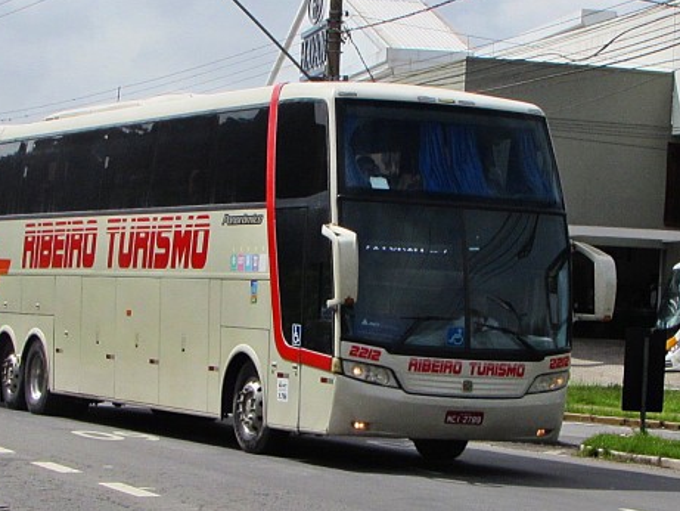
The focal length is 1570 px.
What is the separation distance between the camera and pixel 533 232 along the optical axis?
52.7 feet

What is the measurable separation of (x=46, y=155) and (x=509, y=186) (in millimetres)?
8454

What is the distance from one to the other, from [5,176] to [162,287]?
5480 millimetres

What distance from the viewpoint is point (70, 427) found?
20.0m

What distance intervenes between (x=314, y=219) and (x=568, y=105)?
3224 centimetres

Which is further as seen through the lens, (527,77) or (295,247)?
(527,77)

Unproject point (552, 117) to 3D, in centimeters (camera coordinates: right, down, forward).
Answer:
(633, -411, 4678)

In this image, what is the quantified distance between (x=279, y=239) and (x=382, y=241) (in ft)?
4.63

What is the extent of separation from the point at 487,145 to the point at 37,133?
8.59m

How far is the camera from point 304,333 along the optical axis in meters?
15.9

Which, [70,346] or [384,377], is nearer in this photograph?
[384,377]

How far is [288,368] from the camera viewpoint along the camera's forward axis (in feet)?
53.0

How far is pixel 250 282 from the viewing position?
17087 millimetres

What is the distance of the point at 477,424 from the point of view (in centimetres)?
1558

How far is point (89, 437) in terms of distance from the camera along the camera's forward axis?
59.6 ft

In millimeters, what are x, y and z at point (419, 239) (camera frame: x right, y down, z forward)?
(791, -154, 15587)

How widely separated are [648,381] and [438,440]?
3937 mm

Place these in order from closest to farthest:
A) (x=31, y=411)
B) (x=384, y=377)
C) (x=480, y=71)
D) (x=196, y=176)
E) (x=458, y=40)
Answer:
1. (x=384, y=377)
2. (x=196, y=176)
3. (x=31, y=411)
4. (x=480, y=71)
5. (x=458, y=40)

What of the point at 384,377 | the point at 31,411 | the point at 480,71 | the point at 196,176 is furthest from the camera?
the point at 480,71

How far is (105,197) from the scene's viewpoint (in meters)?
20.4

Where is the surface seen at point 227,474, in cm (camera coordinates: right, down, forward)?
(-102, 200, 1433)

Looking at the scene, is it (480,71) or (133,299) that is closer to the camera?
(133,299)

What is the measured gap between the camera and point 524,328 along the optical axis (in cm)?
1582
